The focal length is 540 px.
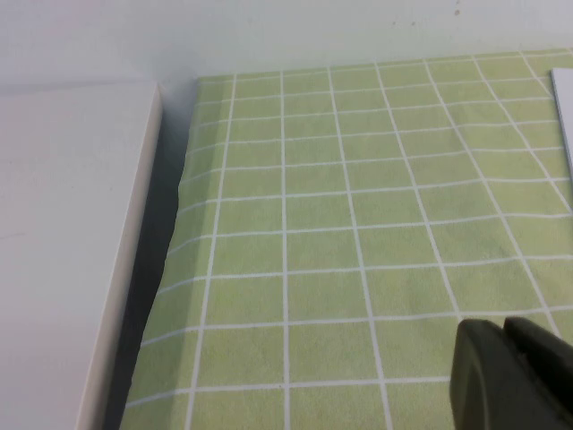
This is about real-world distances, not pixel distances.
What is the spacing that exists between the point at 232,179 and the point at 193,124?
120 mm

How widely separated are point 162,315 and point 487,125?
13.19 inches

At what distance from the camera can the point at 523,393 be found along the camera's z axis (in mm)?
81

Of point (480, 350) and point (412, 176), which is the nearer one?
point (480, 350)

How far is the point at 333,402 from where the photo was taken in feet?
0.95

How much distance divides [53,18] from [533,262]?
52.4 centimetres

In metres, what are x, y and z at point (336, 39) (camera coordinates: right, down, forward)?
(0.058, -0.203, 0.599)

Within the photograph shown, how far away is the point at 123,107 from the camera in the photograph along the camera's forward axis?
23.11 inches

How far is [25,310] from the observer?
0.36 m

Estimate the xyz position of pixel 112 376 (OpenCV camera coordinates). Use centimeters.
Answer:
(-11.1, 9.9, 35.1)

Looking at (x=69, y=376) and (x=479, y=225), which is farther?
(x=479, y=225)

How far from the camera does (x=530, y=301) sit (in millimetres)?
333

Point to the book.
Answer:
(564, 117)

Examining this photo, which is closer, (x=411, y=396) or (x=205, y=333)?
(x=411, y=396)

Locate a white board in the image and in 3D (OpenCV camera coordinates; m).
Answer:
(72, 252), at (-0.157, 0.022, 0.406)

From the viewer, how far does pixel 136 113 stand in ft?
1.88

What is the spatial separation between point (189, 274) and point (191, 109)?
33.1cm

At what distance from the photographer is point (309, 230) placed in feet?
1.31

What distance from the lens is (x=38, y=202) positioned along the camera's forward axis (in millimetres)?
458
